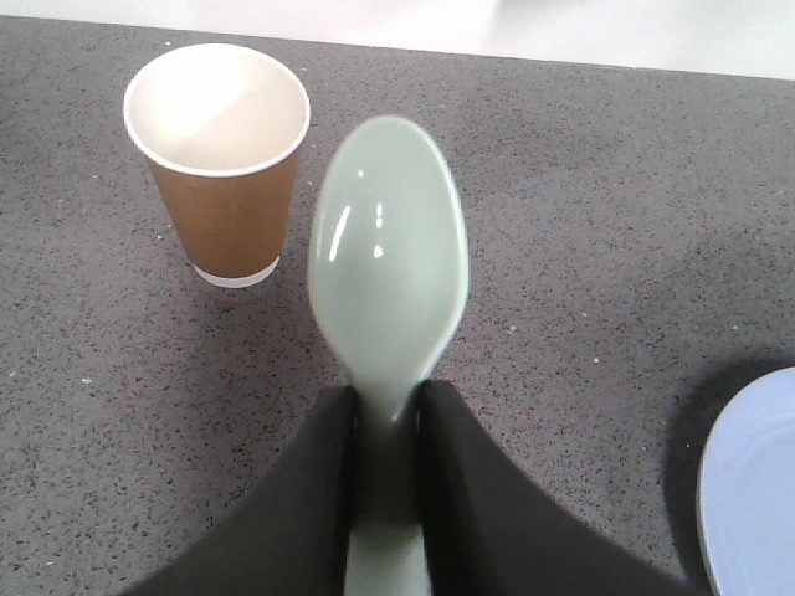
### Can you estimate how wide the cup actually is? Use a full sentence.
The width across the cup works out to 8.4 centimeters.

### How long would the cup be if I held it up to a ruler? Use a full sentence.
Tip to tip, the cup measures about 12.5 centimeters.

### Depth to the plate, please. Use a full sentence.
The plate sits 36.5 centimeters from the camera.

